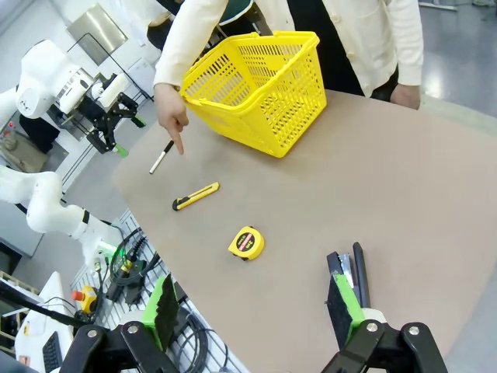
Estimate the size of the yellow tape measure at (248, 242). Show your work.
True size ~ 5.7 cm
Opposite edges: (240, 256), (257, 230)
Size in pixels = sqrt((257 - 240)**2 + (256 - 230)**2) = 31 px
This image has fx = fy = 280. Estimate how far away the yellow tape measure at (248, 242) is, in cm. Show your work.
Distance from the camera = focal length * true size / size in pixels = 280 * 5.7 / 31 = 51.5 cm
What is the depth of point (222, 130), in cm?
72.7
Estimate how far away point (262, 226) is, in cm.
55.1
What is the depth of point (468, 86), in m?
1.411
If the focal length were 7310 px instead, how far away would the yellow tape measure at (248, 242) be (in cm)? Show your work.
Distance from the camera = focal length * true size / size in pixels = 7310 * 5.7 / 31 = 1344.1 cm
